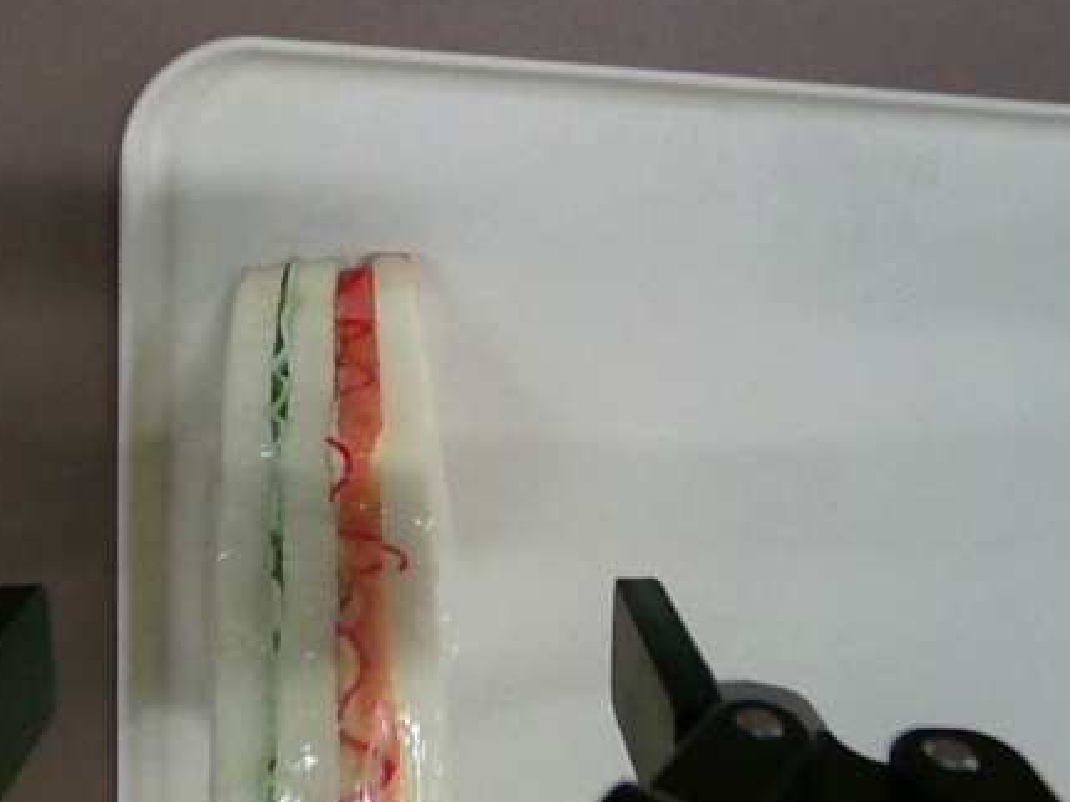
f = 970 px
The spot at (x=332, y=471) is 6 cm above the table.
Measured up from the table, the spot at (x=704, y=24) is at 0 cm.
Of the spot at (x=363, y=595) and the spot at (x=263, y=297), the spot at (x=263, y=297) is lower.
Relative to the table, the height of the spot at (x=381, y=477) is 6 cm.
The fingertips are 12 cm off the table.
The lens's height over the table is 27 cm.
